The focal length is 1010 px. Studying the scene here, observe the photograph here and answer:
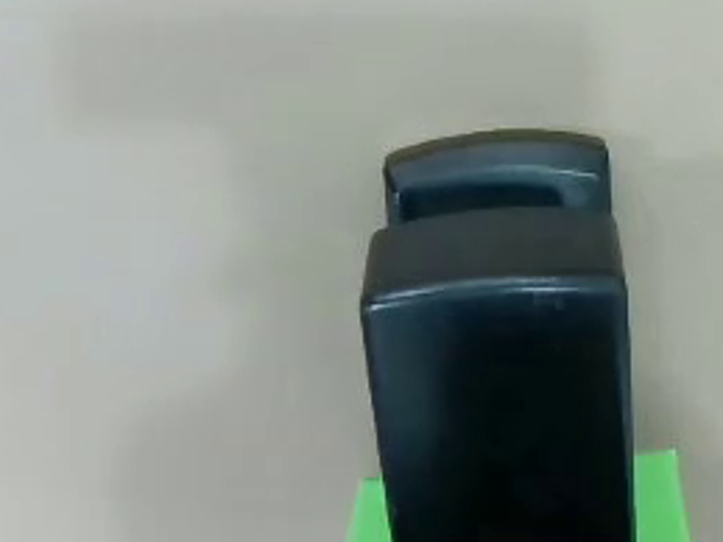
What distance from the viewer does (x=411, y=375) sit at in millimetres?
109

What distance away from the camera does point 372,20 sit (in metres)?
0.147

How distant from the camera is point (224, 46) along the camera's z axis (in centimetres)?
14.9

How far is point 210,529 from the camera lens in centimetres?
16.6

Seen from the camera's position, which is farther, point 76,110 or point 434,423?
point 76,110

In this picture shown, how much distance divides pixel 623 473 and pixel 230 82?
0.268 feet

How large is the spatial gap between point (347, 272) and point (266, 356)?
0.062 feet

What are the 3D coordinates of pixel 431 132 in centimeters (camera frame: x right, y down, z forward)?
(1.0, -2.1, 15.0)

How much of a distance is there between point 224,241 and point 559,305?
2.60 inches

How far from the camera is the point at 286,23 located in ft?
0.485

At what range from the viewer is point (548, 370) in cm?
10.7

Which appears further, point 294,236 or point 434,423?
point 294,236

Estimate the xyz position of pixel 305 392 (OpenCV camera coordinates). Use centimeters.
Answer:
(-0.9, 1.9, 16.0)

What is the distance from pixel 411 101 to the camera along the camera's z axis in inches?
5.88

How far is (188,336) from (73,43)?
0.049m

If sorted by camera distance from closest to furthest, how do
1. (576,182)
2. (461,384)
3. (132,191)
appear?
(461,384) → (576,182) → (132,191)

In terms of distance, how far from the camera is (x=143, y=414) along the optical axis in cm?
16.2

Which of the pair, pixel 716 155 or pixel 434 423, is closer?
pixel 434 423

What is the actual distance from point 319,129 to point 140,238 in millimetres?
33

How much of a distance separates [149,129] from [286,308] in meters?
0.035

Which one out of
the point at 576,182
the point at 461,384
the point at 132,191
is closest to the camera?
the point at 461,384

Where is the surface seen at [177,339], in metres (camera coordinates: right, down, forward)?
(-0.029, 0.011, 0.159)

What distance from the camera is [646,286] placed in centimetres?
15.4
